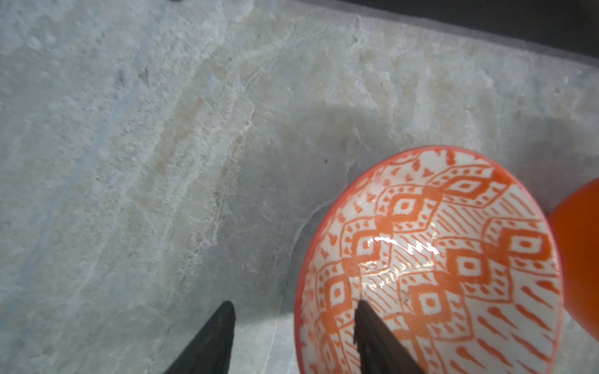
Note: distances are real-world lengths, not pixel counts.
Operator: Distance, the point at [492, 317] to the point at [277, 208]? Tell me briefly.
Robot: About 0.122 meters.
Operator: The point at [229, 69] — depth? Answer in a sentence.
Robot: It's roughly 0.122 meters from the lens.
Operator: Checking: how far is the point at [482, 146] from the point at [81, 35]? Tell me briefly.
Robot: About 0.255 meters, straight-line.
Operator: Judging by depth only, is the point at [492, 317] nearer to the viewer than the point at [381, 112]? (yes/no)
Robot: yes
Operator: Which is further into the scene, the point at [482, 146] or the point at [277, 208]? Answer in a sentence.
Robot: The farther one is the point at [482, 146].
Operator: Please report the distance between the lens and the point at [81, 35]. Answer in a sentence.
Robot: I'd estimate 0.109 meters.
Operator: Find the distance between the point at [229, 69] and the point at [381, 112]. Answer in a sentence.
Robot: It comes to 0.098 meters.
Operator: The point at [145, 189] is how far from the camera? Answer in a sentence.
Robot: It's roughly 0.114 meters from the lens.
